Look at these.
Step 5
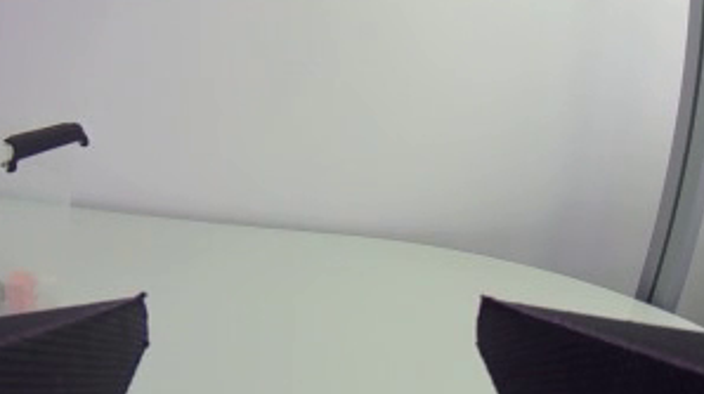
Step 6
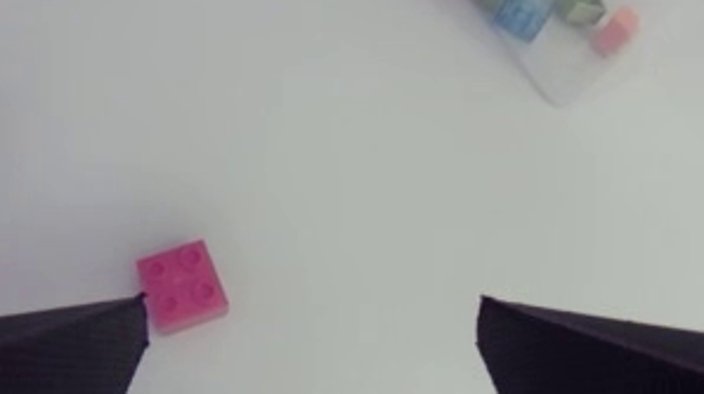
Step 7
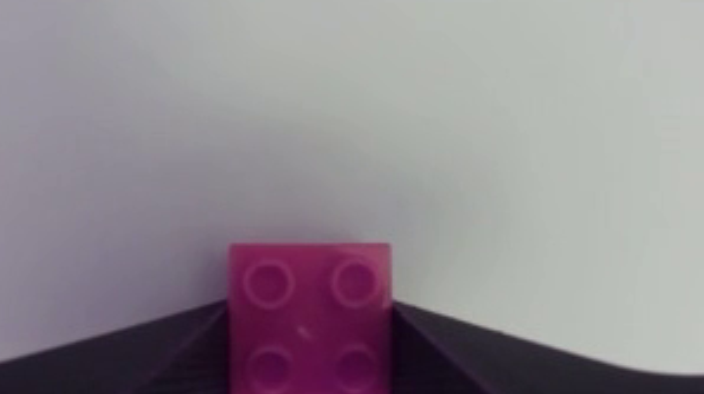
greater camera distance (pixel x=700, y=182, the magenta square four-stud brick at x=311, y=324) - pixel x=700, y=182
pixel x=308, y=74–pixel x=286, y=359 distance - 3 inches
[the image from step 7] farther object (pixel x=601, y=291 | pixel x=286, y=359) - pixel x=601, y=291
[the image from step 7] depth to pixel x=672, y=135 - 6 inches
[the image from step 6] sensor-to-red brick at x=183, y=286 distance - 8 inches
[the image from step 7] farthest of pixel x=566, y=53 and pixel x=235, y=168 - pixel x=566, y=53
